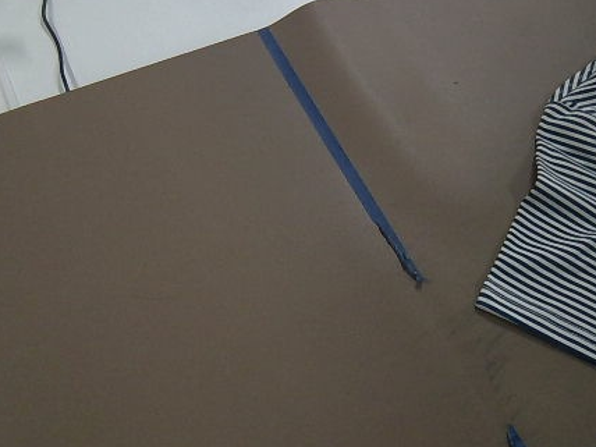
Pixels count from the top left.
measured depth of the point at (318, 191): 18.6 inches
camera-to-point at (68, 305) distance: 16.9 inches
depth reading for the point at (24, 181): 18.4 inches
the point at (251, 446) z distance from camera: 15.5 inches
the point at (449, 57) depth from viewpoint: 21.1 inches
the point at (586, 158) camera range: 19.4 inches
